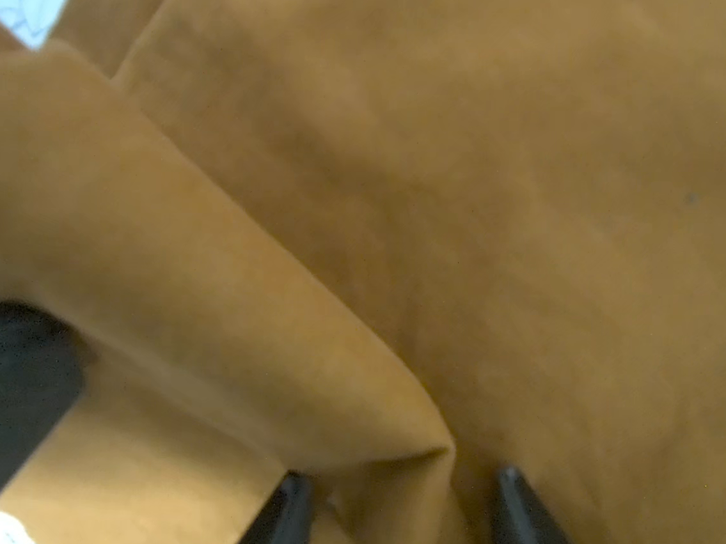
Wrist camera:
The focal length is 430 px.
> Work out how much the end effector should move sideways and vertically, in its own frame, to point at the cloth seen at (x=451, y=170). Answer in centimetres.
1.0 to the right / 6.2 up
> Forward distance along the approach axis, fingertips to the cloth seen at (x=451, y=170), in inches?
0.9
